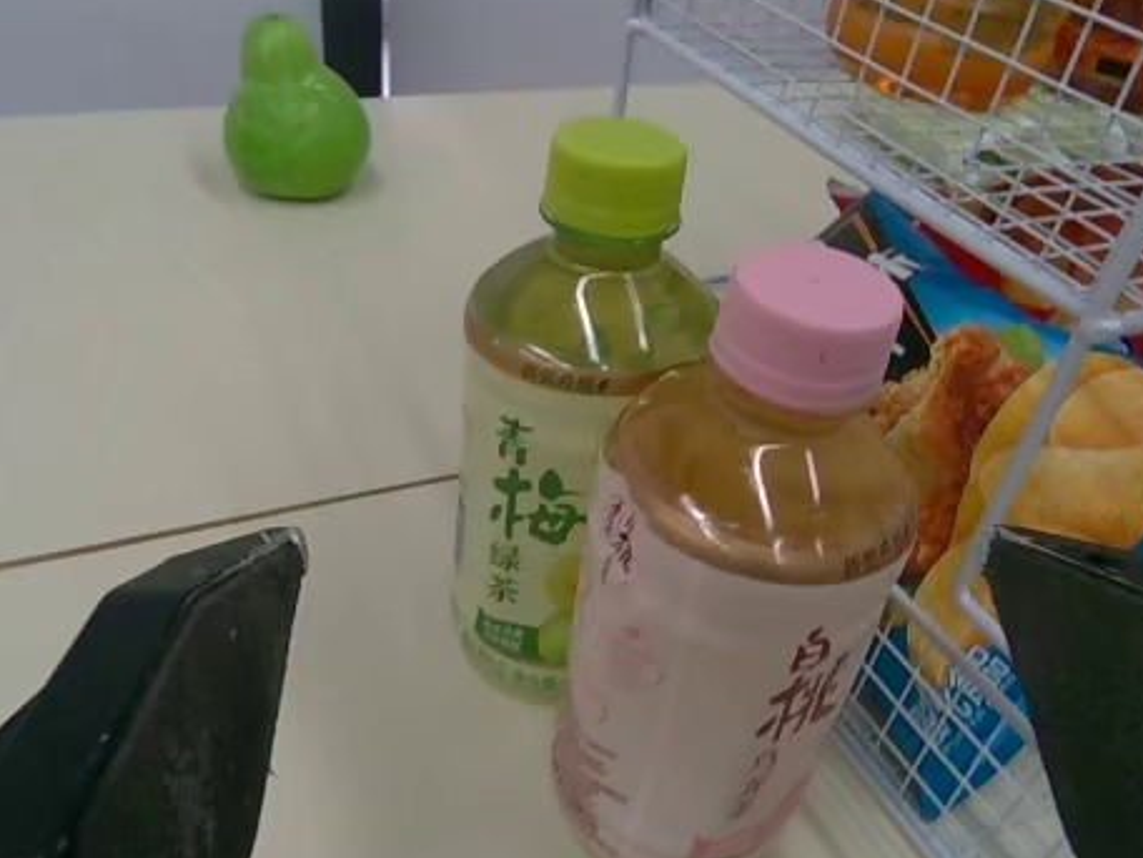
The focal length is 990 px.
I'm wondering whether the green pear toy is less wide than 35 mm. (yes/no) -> no
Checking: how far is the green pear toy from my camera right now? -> 485 mm
